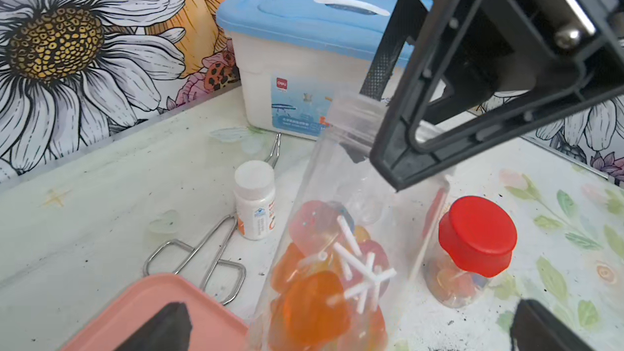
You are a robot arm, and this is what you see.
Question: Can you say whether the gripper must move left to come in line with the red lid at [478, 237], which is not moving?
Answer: no

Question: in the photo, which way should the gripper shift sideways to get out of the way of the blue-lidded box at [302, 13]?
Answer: right

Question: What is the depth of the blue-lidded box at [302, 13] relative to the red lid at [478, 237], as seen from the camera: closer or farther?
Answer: farther

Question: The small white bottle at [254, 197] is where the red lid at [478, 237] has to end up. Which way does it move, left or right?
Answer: left

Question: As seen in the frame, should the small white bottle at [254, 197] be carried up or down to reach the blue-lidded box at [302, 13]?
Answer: up

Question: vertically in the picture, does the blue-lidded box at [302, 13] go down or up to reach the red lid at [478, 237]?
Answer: down

